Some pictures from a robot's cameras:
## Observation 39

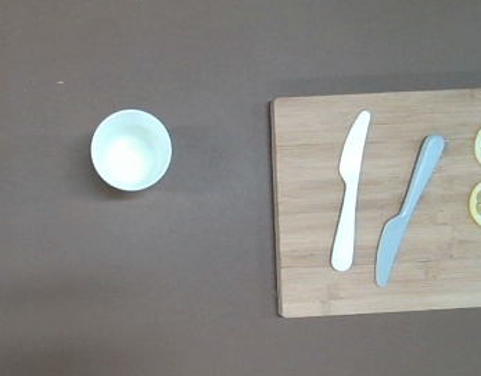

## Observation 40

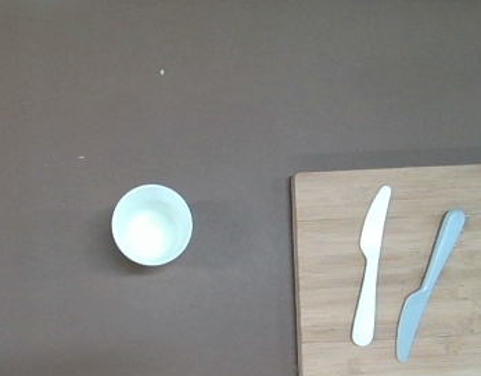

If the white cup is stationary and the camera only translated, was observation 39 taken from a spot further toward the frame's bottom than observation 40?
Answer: yes
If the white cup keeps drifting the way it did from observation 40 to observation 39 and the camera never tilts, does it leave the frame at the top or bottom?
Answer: top
